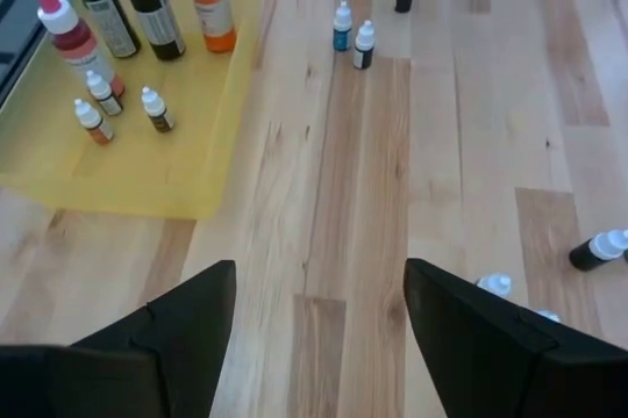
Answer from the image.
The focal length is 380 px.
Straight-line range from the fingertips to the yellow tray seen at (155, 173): 275 millimeters.
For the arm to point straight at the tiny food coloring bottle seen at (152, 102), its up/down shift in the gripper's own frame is 34 millimeters up.
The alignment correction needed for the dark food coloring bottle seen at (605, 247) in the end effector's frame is 206 millimeters right and 54 millimeters down.
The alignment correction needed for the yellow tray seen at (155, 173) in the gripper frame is 133 millimeters left and 28 millimeters down.
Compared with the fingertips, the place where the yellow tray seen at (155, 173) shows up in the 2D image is higher.
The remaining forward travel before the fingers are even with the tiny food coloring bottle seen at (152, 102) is 248 millimeters.
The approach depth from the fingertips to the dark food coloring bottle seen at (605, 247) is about 136 millimeters.
